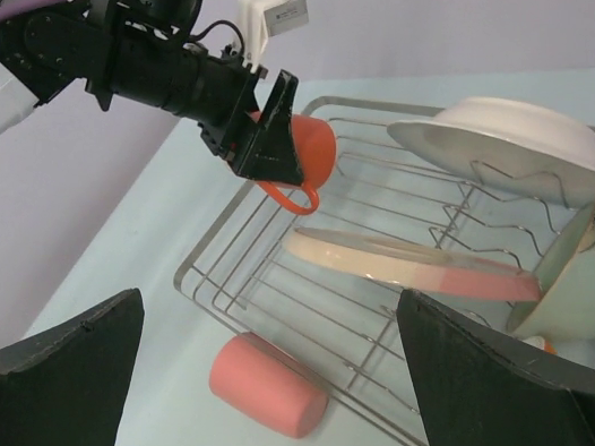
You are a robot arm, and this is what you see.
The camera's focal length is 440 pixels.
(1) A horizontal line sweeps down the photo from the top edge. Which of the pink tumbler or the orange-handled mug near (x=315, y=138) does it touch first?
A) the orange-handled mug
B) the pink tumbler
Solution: A
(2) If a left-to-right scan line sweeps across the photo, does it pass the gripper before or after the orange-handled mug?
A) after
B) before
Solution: B
